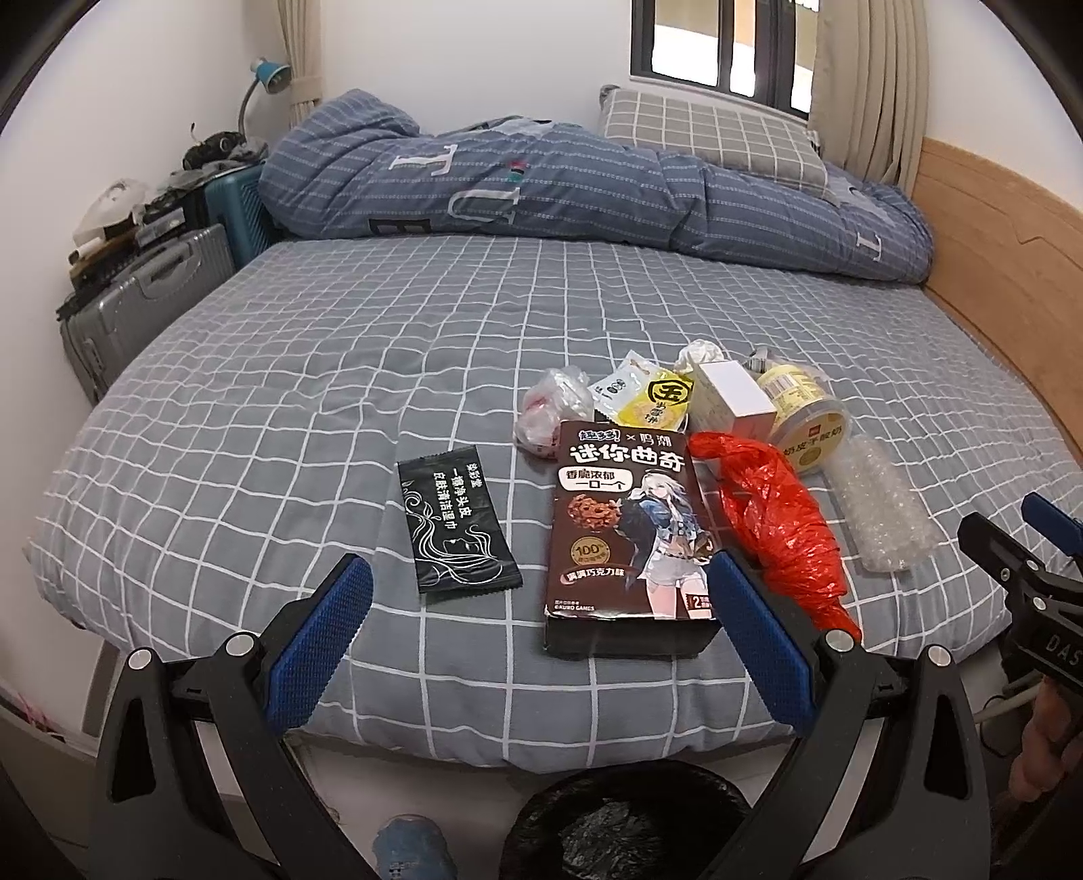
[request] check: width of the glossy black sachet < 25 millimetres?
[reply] No.
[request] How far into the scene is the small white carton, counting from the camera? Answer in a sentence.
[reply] In this image, the depth of the small white carton is roughly 285 millimetres.
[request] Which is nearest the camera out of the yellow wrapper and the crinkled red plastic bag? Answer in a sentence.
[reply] The nearer to the camera, of the yellow wrapper and the crinkled red plastic bag, is the crinkled red plastic bag.
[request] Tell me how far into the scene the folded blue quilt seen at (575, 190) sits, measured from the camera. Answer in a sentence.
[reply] From the viewpoint of this photo, the folded blue quilt is 714 millimetres away.
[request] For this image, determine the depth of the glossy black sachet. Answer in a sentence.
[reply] From the lens, the glossy black sachet is about 265 millimetres away.
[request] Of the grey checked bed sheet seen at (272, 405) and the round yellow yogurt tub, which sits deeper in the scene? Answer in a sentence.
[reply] Between the grey checked bed sheet and the round yellow yogurt tub, the one lying at greater depth is the grey checked bed sheet.
